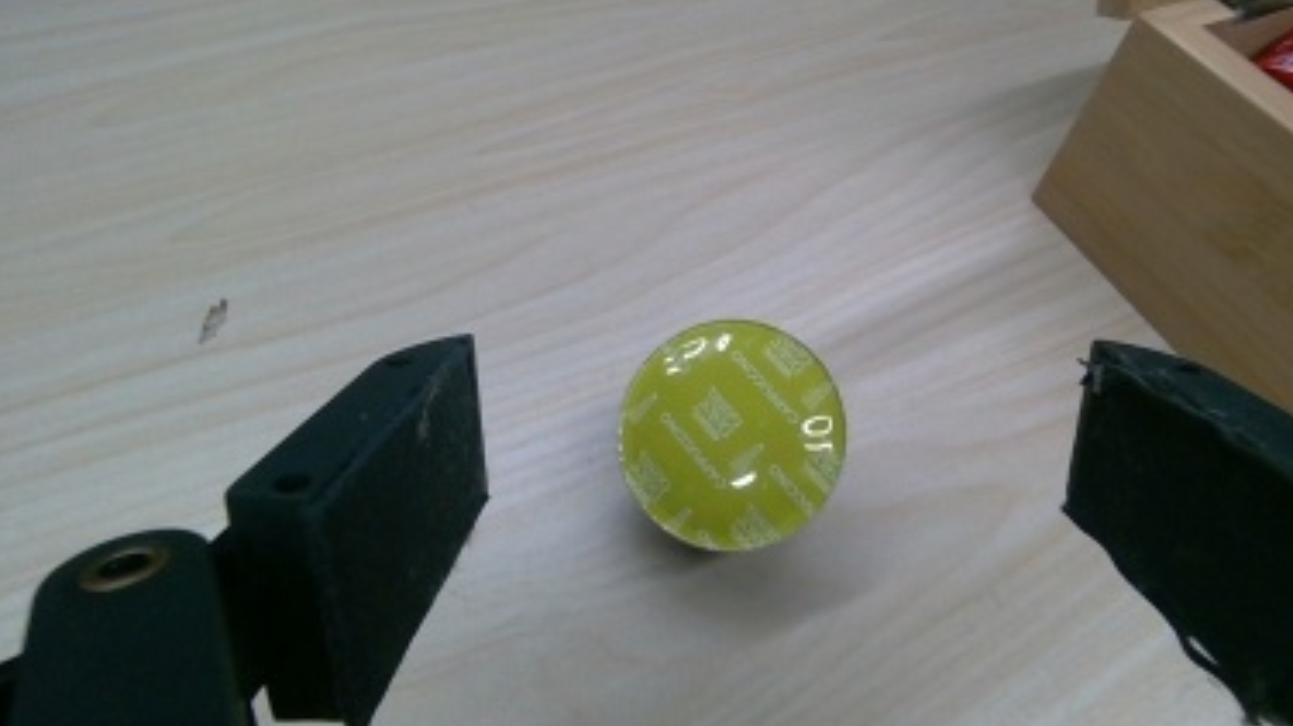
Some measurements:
Prompt: From the camera's point of view, which is nearer: the yellow capsule or the table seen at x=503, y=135?
[1] the table [2] the yellow capsule
Response: [2] the yellow capsule

Prompt: How long would a straight line from the table to the yellow capsule seen at x=734, y=435 be?
[1] 4.5 inches [2] 9.3 inches [3] 3.2 inches [4] 6.5 inches
Response: [4] 6.5 inches

Prompt: Could you tell me the width of the yellow capsule?
[1] 2.0 inches [2] 1.0 inches [3] 4.0 inches
Response: [1] 2.0 inches

